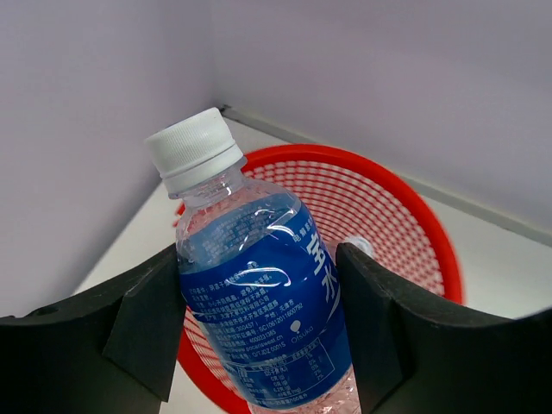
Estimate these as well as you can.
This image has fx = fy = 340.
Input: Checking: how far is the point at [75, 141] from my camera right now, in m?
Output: 0.391 m.
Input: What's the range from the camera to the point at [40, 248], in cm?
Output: Roughly 40.7 cm from the viewpoint.
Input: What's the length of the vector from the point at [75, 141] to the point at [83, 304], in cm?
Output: Roughly 38.1 cm in a straight line.
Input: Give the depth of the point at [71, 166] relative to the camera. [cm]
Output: About 40.0 cm.
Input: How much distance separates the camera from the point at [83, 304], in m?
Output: Estimated at 0.078 m.
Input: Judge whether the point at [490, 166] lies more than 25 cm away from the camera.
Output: yes
